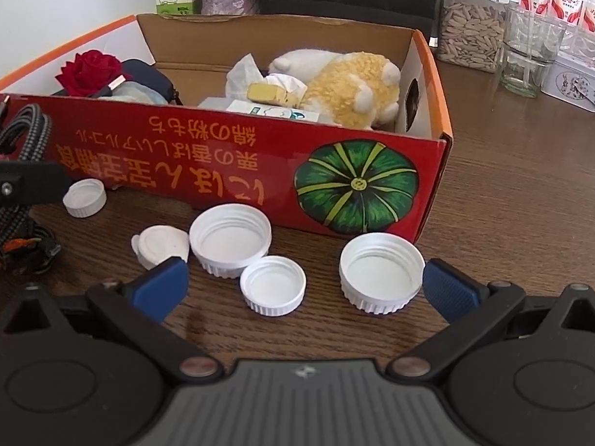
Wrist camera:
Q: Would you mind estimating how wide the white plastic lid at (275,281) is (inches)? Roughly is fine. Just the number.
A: 1
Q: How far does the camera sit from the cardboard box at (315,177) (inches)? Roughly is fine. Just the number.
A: 7
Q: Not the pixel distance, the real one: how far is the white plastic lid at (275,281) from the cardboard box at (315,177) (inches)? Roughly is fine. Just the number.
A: 2
